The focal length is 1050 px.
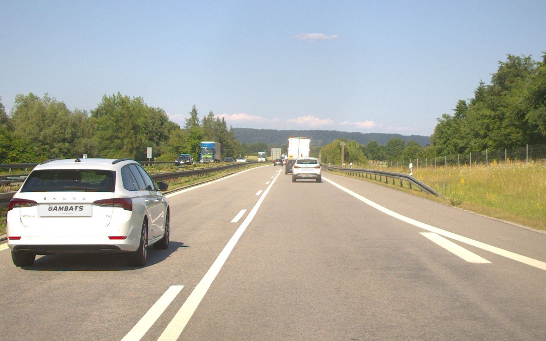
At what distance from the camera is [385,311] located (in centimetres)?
1030

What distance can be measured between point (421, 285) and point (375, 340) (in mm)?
3980

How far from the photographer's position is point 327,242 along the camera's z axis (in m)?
18.4

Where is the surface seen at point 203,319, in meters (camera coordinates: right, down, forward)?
(-0.65, 1.39, 9.86)

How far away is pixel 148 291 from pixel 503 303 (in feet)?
12.7

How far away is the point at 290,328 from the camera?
30.6 feet

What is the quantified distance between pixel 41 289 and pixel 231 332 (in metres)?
3.57

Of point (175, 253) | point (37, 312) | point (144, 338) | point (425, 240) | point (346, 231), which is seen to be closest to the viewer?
point (144, 338)

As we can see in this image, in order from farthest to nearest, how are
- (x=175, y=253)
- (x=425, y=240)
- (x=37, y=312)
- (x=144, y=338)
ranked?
1. (x=425, y=240)
2. (x=175, y=253)
3. (x=37, y=312)
4. (x=144, y=338)

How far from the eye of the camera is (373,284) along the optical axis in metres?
12.5

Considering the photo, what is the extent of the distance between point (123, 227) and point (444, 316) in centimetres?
391

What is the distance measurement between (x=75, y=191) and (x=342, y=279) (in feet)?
11.7

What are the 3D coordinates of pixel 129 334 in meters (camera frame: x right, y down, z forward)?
(-1.22, 1.39, 8.94)

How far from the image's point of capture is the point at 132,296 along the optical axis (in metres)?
11.4

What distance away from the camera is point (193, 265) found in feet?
47.5

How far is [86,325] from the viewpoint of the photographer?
370 inches

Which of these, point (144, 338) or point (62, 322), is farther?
point (62, 322)

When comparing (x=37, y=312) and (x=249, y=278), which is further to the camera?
(x=249, y=278)

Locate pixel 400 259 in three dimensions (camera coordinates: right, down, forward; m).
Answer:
(1.88, 1.31, 15.53)

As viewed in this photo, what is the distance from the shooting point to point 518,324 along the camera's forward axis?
9.65 m

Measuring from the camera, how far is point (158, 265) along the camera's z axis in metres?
14.5

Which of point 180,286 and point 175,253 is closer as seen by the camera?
point 180,286

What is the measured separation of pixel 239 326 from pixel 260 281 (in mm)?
3358
